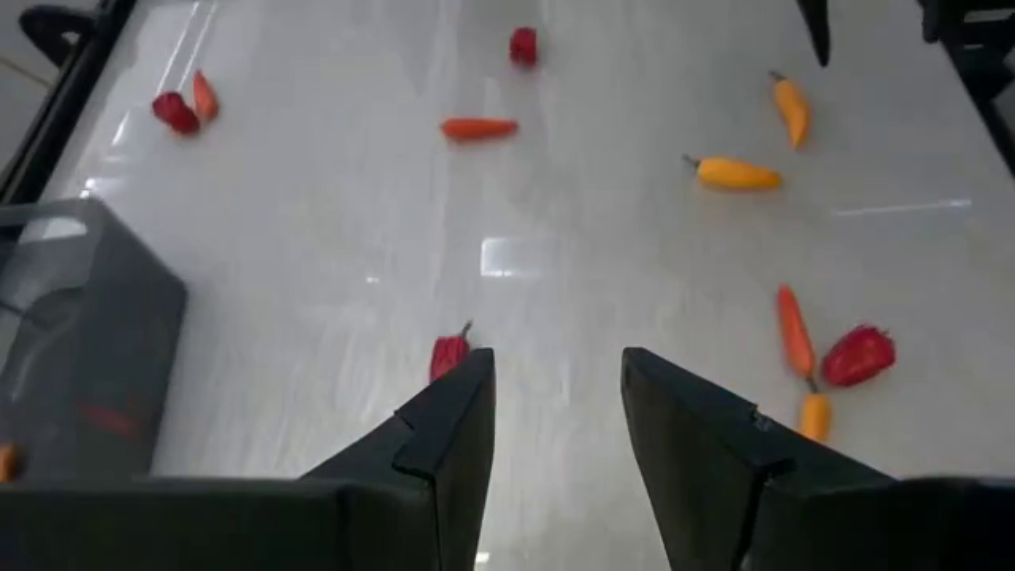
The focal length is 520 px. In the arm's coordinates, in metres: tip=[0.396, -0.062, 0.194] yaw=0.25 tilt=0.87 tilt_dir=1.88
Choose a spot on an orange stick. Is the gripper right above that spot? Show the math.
Orange stick: at (463, 127)
Going straight down, the gripper lands at: (560, 503)
Offset right in the image ≈ -0.060 m
Offset up in the image ≈ 0.263 m
Image right, in the arm's axes = (cos(yaw), sin(yaw)) = (cos(0.25), sin(0.25)) = (0.969, 0.247)
Image up, in the arm's axes = (-sin(yaw), cos(yaw)) = (-0.247, 0.969)
Move = offset right × image right + offset up × image up = -0.060 × (0.969, 0.247) + 0.263 × (-0.247, 0.969) = (-0.123, 0.240) m
Target = tip + move = (0.396, -0.062) + (-0.123, 0.240) = (0.273, 0.178) m
Distance to move = √((-0.123)² + 0.240²) = 0.270 m
Lined up (within 0.02 m)? 0.270 ≥ 0.02, so no
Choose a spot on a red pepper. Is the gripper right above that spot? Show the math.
Red pepper: at (861, 356)
Going straight down, the gripper lands at: (560, 503)
Offset right in the image ≈ 0.163 m
Offset up in the image ≈ 0.066 m
Image right, in the arm's axes = (cos(yaw), sin(yaw)) = (cos(0.25), sin(0.25)) = (0.969, 0.247)
Image up, in the arm's axes = (-sin(yaw), cos(yaw)) = (-0.247, 0.969)
Move = offset right × image right + offset up × image up = 0.163 × (0.969, 0.247) + 0.066 × (-0.247, 0.969) = (0.142, 0.104) m
Target = tip + move = (0.396, -0.062) + (0.142, 0.104) = (0.538, 0.042) m
Distance to move = √(0.142² + 0.104²) = 0.176 m
Lined up (within 0.02 m)? 0.176 ≥ 0.02, so no
